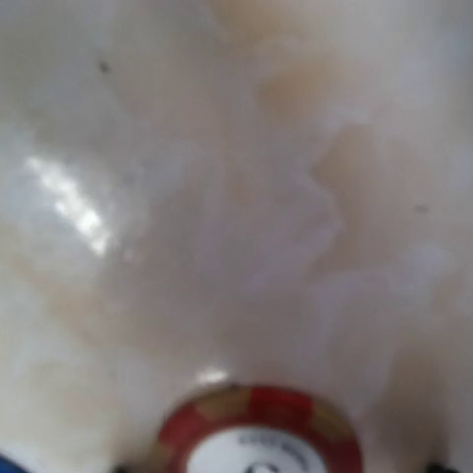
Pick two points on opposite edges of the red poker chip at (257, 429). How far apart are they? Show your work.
Physical size ≈ 3.5 cm
Edge pixels: (161, 429), (353, 429)
Apparent size = 353 - 161 = 192 px
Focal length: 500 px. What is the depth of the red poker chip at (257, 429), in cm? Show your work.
Distance = focal length · physical size / apparent size = 500 · 3.5 / 192 = 9.1 cm
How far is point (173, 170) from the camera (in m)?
0.072
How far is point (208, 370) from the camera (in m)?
0.084
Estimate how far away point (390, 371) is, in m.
0.084
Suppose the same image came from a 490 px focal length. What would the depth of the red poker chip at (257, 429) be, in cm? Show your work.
Distance = focal length · physical size / apparent size = 490 · 3.5 / 192 = 8.9 cm
